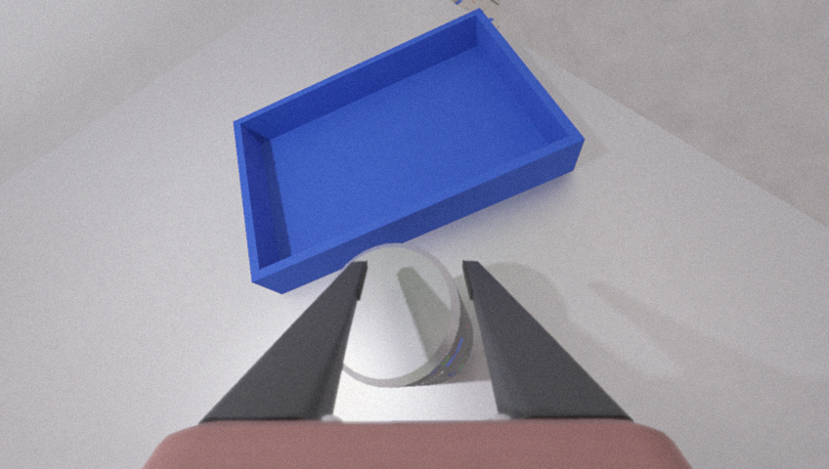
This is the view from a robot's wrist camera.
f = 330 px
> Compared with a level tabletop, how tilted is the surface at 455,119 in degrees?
0 deg
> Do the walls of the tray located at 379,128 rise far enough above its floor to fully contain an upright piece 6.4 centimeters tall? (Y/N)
N
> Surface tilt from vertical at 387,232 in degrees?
0 deg
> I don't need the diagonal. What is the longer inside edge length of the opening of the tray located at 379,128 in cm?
27.3 centimeters
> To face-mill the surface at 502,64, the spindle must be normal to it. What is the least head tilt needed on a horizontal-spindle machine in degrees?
0 deg
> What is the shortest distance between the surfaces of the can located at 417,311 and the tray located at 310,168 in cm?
4.7 centimeters
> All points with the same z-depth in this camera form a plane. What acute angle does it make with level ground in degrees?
27 deg
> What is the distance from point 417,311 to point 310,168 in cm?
24.7 centimeters
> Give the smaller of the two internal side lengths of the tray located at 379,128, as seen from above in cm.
18.0 centimeters
